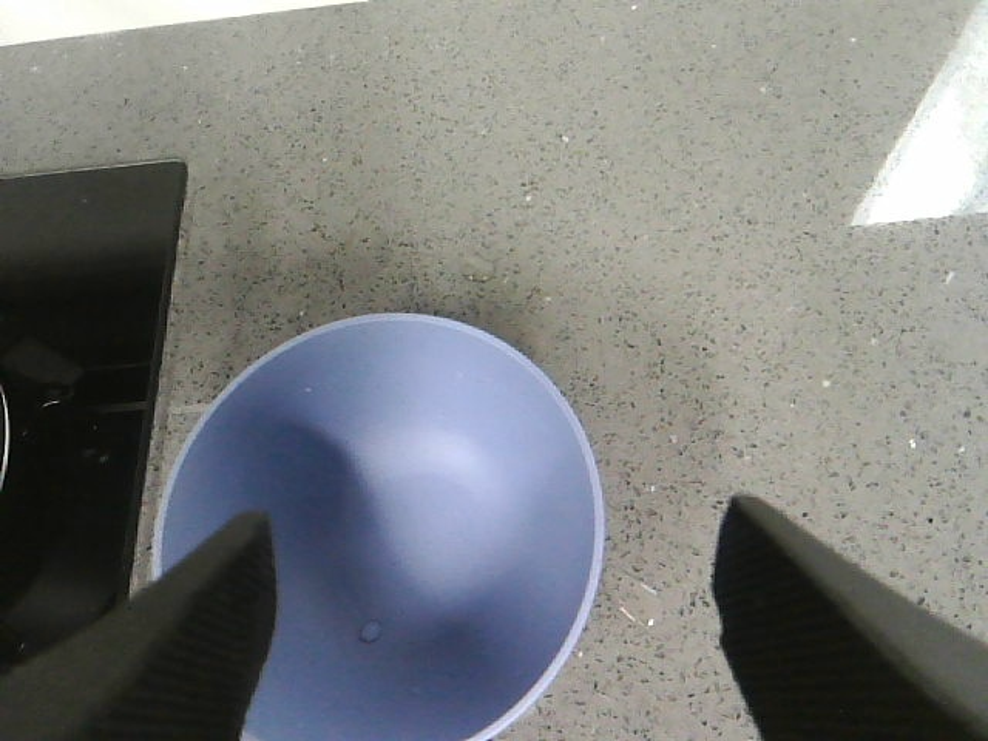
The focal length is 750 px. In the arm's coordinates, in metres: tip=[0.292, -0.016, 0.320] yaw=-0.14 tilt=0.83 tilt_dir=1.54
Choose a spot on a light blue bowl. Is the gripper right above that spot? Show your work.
Light blue bowl: pixel (420, 470)
Going straight down, the gripper lands at: (555, 645)
Error right in the image ≈ -0.055 m
Error up in the image ≈ 0.076 m
Image right, in the arm's axes = (cos(yaw), sin(yaw)) = (cos(-0.14), sin(-0.14)) = (0.990, -0.140)
Image up, in the arm's axes = (-sin(yaw), cos(yaw)) = (0.140, 0.990)
Move = error right × image right + error up × image up = -0.055 × (0.990, -0.140) + 0.076 × (0.140, 0.990) = (-0.044, 0.083) m
New position = tip + move = (0.292, -0.016) + (-0.044, 0.083) = (0.248, 0.067) m
Distance to move = √((-0.044)² + 0.083²) = 0.094 m
Lined up (within 0.02 m)? 0.094 ≥ 0.02, so no
